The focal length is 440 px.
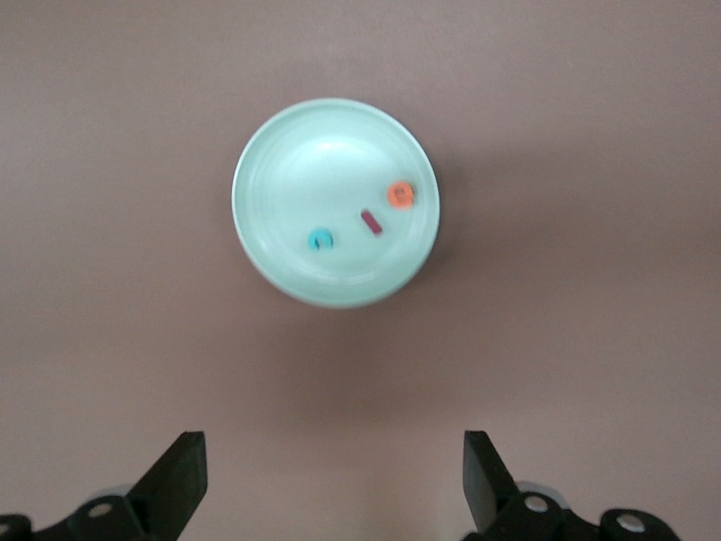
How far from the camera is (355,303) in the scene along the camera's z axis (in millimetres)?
449

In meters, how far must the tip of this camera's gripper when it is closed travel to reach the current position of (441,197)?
0.31

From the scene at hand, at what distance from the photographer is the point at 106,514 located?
0.331 ft

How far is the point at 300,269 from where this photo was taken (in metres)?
0.45

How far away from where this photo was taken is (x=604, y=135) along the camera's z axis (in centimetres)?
39.4

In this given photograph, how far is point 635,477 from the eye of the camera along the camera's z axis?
0.53 meters

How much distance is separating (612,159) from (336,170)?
0.841 feet

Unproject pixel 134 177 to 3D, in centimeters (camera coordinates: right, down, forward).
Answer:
(-23.2, -9.9, 43.9)

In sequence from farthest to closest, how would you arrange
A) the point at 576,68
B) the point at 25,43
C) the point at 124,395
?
1. the point at 124,395
2. the point at 25,43
3. the point at 576,68

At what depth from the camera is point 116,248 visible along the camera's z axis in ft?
1.53

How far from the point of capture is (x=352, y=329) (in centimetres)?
48.2

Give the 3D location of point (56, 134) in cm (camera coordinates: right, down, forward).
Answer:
(-30.4, -14.0, 42.9)

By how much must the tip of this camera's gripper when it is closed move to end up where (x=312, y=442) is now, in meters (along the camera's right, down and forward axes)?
(-0.053, 0.145, 0.377)

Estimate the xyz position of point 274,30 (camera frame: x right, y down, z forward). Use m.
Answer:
(-0.079, -0.216, 0.383)

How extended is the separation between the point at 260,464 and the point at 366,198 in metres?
0.37

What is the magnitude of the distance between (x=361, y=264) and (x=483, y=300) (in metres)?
0.14

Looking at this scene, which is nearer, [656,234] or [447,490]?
[656,234]

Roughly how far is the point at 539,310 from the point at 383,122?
0.823 feet

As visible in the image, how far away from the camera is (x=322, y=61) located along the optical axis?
38.9cm

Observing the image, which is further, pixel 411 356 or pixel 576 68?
pixel 411 356

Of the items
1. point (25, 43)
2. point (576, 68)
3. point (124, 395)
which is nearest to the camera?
point (576, 68)

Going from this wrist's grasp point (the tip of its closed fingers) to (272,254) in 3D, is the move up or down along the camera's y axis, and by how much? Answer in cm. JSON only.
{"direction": "up", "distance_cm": 8.4}

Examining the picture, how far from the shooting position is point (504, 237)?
433mm

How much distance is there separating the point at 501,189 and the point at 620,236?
0.416ft

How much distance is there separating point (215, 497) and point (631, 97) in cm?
66.5

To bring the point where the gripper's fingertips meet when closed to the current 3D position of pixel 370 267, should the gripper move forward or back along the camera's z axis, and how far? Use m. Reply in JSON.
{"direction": "forward", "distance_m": 0.283}
